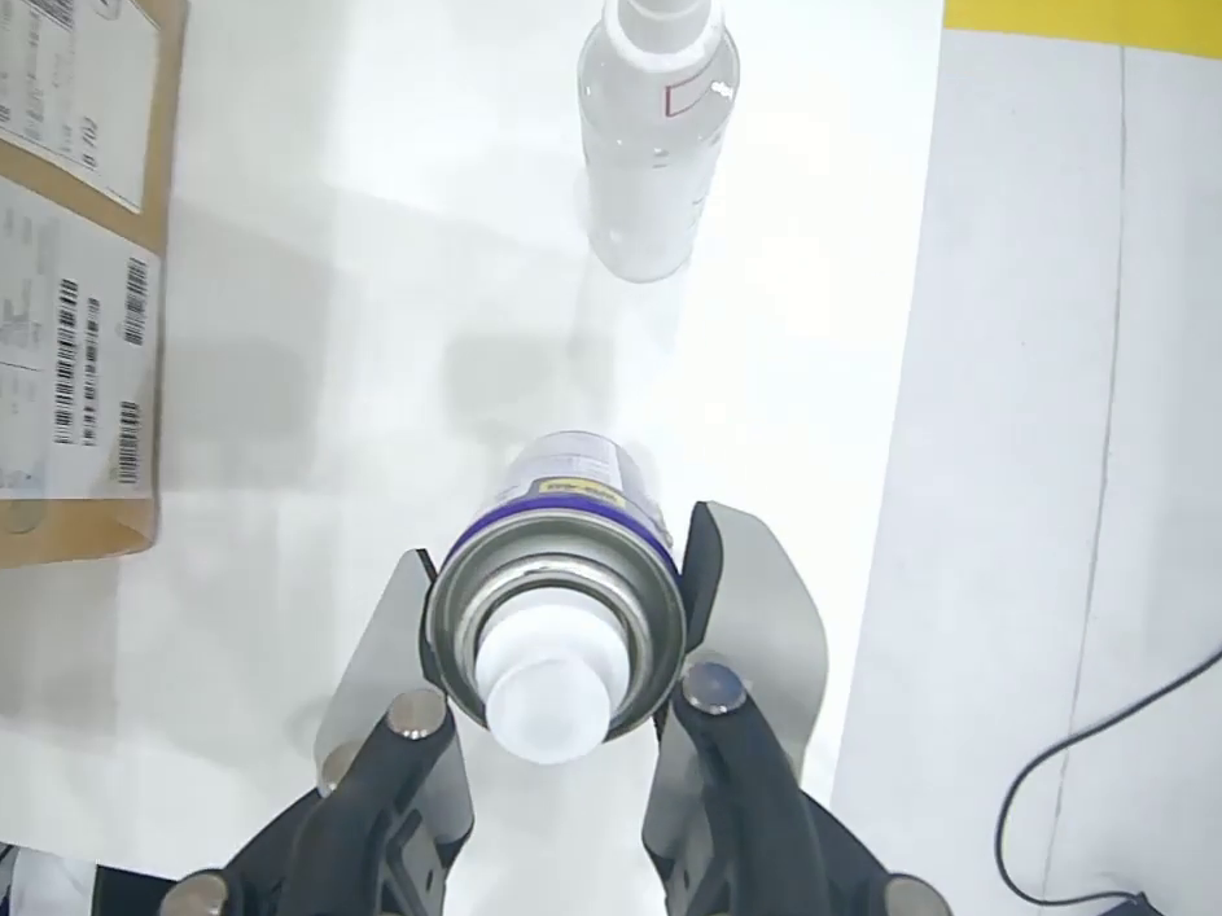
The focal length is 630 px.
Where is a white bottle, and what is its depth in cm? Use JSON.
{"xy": [661, 58], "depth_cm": 12.6}
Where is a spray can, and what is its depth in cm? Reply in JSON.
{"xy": [557, 625], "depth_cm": 9.2}
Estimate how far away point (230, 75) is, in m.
0.248
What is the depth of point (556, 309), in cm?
24.9
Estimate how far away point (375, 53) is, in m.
0.243
